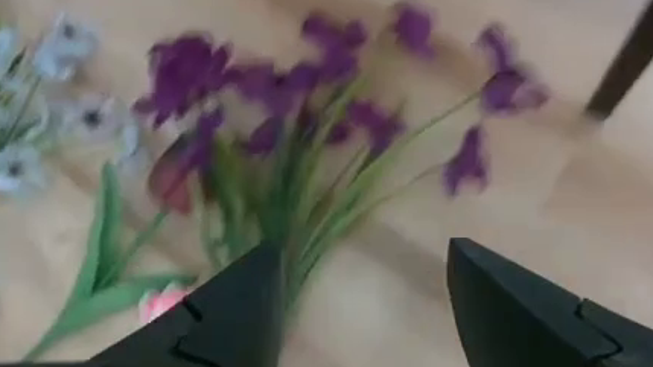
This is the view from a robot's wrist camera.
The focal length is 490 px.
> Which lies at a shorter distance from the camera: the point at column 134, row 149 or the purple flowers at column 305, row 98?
purple flowers at column 305, row 98
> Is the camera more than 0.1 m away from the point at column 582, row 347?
No
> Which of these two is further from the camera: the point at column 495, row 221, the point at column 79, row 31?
point at column 79, row 31
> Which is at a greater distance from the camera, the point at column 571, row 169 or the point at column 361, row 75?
point at column 361, row 75
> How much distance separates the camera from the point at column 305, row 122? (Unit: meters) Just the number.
0.265
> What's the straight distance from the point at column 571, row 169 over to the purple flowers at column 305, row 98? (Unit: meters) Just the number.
0.137
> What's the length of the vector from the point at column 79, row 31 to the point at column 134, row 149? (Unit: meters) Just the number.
0.100
